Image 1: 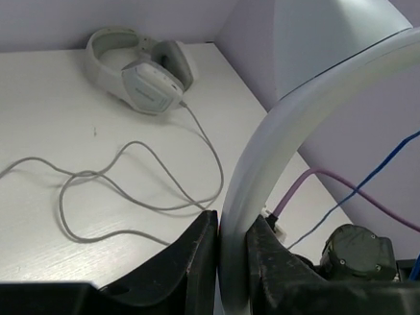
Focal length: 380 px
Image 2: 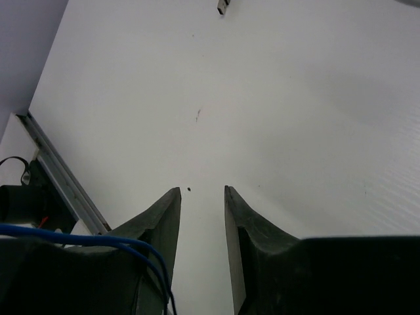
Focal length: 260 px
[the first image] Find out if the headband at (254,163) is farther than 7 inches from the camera No
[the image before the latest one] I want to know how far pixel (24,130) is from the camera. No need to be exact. Approx. 23 inches
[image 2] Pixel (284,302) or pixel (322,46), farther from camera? Pixel (322,46)
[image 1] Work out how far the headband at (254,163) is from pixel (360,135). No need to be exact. Approx. 31 inches
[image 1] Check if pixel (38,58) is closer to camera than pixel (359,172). Yes
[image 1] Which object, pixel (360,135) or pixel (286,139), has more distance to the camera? Pixel (360,135)
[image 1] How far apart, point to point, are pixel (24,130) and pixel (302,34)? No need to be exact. Approx. 22 inches
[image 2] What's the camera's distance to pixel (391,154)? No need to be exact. Approx. 7 inches
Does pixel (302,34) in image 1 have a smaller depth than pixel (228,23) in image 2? Yes
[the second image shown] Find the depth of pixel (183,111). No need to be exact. Approx. 11 inches
